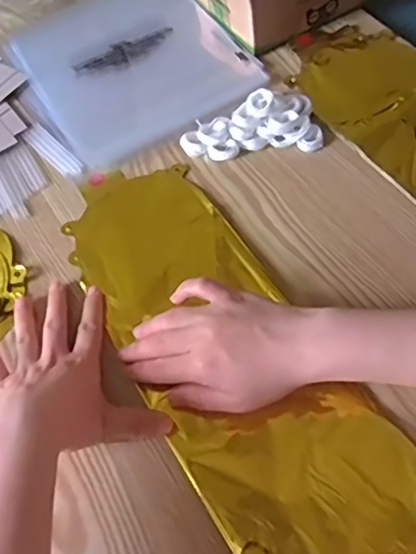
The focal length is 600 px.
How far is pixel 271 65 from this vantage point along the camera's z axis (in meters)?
0.617

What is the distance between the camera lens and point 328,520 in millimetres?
399

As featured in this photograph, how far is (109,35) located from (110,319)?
0.342 m

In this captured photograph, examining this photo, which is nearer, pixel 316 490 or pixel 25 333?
pixel 316 490

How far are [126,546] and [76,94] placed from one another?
0.428 metres

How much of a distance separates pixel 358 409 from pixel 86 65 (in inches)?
17.61

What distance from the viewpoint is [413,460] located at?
412mm

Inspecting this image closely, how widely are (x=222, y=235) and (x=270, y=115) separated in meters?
0.136

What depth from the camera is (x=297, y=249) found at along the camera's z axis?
506mm

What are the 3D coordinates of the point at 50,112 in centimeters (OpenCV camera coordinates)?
(-16.1, -16.9, 61.0)

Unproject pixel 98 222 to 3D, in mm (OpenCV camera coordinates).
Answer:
(-97, -50, 537)

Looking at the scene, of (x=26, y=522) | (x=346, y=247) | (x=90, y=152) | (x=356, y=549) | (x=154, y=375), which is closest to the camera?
(x=26, y=522)

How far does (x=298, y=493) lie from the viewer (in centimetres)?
40.9

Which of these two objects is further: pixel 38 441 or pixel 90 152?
pixel 90 152

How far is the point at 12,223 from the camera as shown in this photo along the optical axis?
0.547 meters

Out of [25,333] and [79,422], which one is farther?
[25,333]

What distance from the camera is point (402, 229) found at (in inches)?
19.92

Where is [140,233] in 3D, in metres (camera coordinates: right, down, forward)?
(-0.058, -0.039, 0.525)

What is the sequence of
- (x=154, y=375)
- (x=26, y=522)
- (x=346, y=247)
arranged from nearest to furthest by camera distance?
(x=26, y=522), (x=154, y=375), (x=346, y=247)

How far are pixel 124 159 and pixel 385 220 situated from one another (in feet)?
0.811

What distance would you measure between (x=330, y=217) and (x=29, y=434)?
297 millimetres

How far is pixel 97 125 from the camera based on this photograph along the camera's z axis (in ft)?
1.962

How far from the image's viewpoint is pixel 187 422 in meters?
0.446
